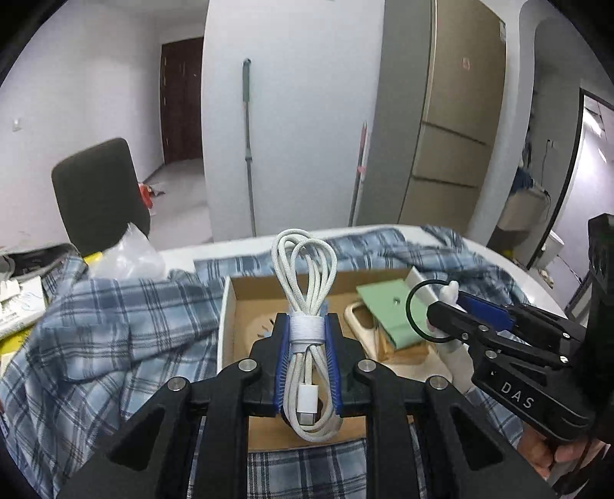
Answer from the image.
> how far away is the green pouch at x=388, y=310 from the camera in this shot
Answer in cm. Number only.
23.7
> How far away from the viewer does the fridge at x=453, y=115 sit? Answer in cm. Number only.
72.5
> I need to know which is nearer the camera, the open cardboard box at x=225, y=318 or point x=209, y=84.
open cardboard box at x=225, y=318
> Tell me the distance between the fridge at x=453, y=115 and point x=332, y=189. Answer in cm. Number only.
83.3
> 55 cm — is point x=207, y=323 closer than that to the camera? (Y/N)
Y
> How much distance separates the camera from point x=235, y=391? Answer in cm. Number only.
6.4
> Range to point x=284, y=215? Answer in cm. Number only.
141.9
